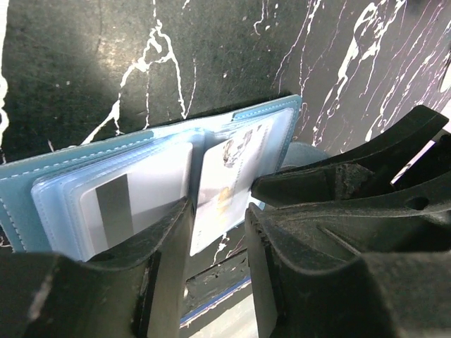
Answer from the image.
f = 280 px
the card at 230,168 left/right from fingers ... right 7 mm
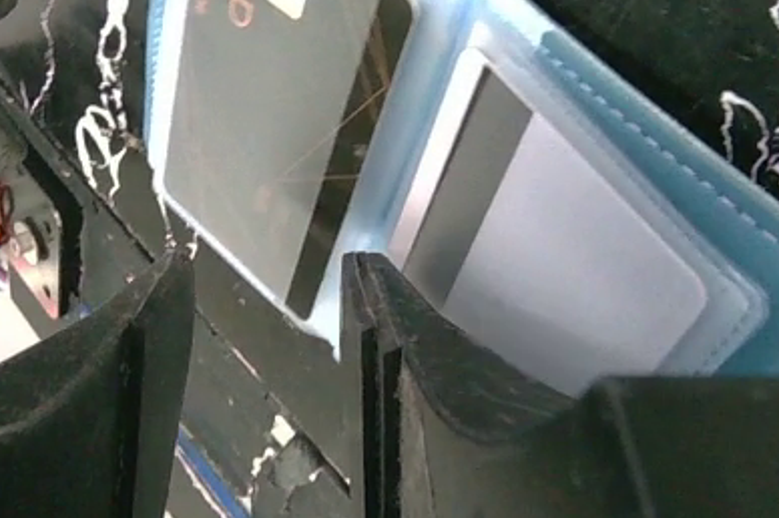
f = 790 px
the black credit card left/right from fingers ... right 6 mm
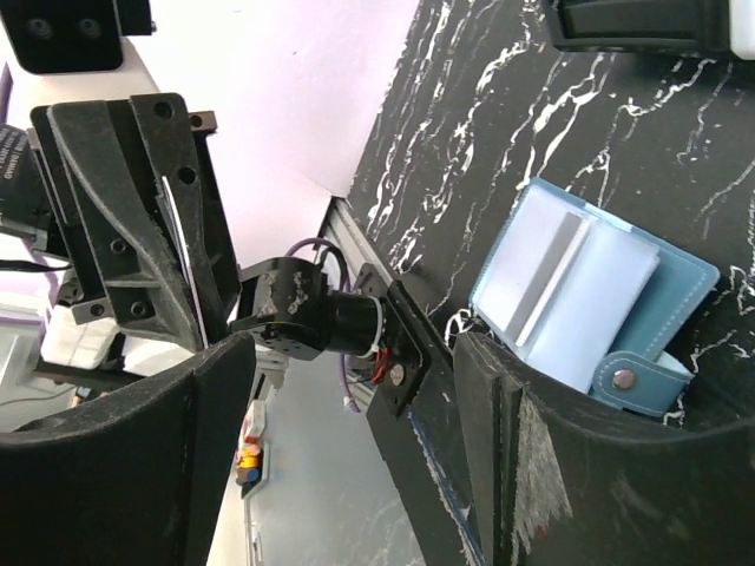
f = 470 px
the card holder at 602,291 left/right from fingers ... right 124 mm
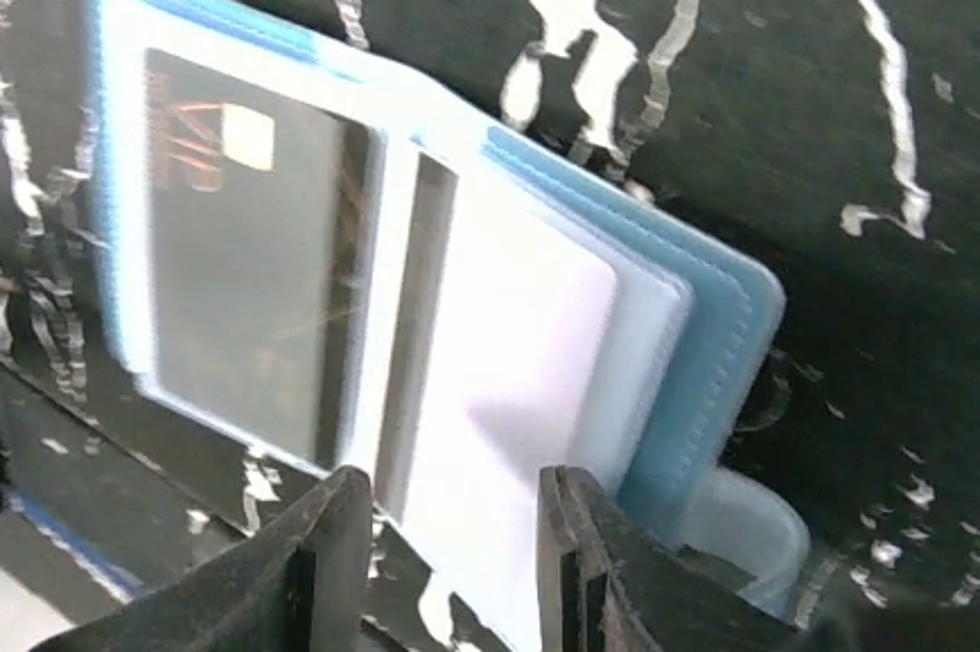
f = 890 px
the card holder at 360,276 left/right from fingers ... left 18 mm
